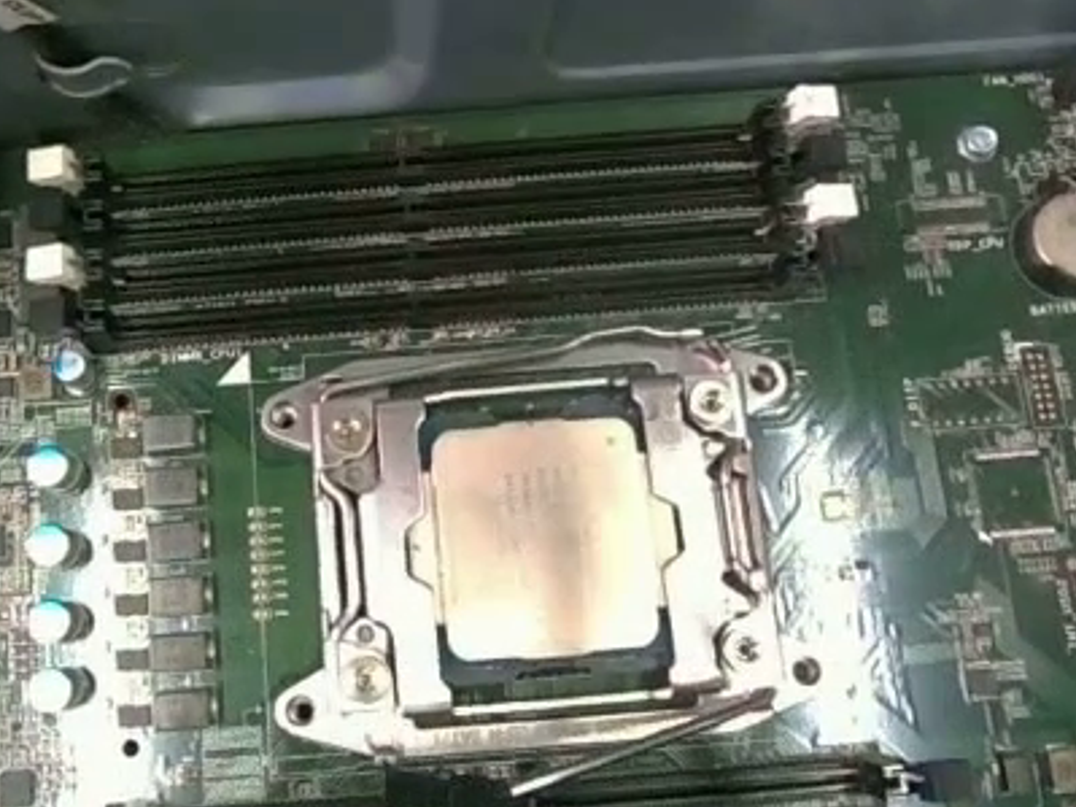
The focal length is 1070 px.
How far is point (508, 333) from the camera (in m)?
0.21
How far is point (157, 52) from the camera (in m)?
0.20
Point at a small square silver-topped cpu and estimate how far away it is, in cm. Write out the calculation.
Position in the image: (543, 508)
Edge pixels: (535, 423), (555, 657)
Span in pixels = sqrt((555 - 535)**2 + (657 - 423)**2) = 235 px
True span ~ 4.3 cm
Distance from the camera = focal length * true span / span in pixels = 1070 * 4.3 / 235 = 19.6 cm
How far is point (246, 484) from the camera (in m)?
0.21
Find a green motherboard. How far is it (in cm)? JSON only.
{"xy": [993, 454], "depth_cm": 20.8}
